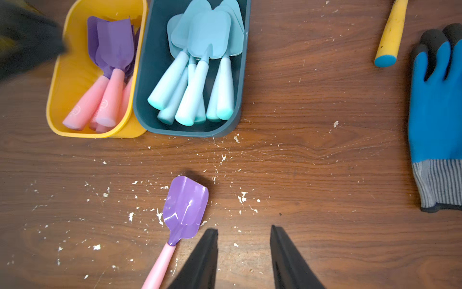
Operator: What lateral offset separates the teal box located at x=149, y=74 from the gripper's fingertips, in centimeters? Leave out the unit. Positive means right.
Robot: -14.4
Operator: What vertical jog, in the tool frame, puts the fingertips in line with the yellow box located at x=53, y=100, in centimeters? Leave out the unit. Count up as positive.
Robot: 2.9
Operator: Am I supposed to move up or down in my camera frame to point at the teal box located at x=149, y=74?
Robot: up
Operator: What is the remaining forward travel for the fingers to reach the teal box located at x=149, y=74, in centimeters? Leave out the unit.
Robot: 21.1
